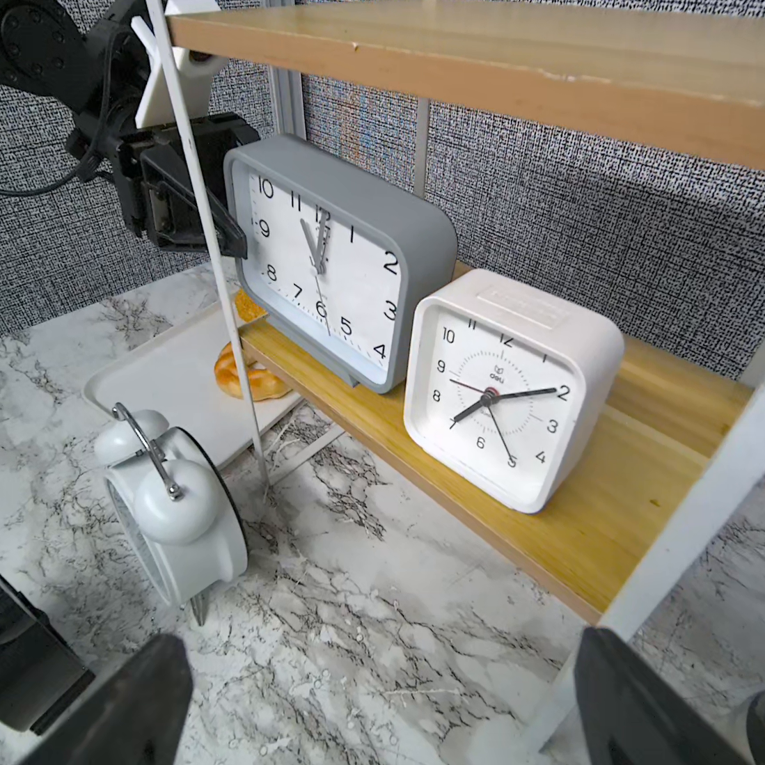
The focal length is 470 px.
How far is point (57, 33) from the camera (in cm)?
29.1
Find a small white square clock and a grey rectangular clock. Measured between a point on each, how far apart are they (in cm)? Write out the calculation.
Small white square clock: at (513, 358), depth ≈ 21.0 cm
Grey rectangular clock: at (351, 247), depth ≈ 25.2 cm
Offset across the image ≈ 9.6 cm
Depth offset = 25.2 − 21.0 = 4.2 cm
Straight-line distance = √(offset across the image² + depth offset²) = √(9.6² + 4.2²) = 10.5 cm
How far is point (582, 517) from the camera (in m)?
0.23
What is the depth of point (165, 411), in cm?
52.4
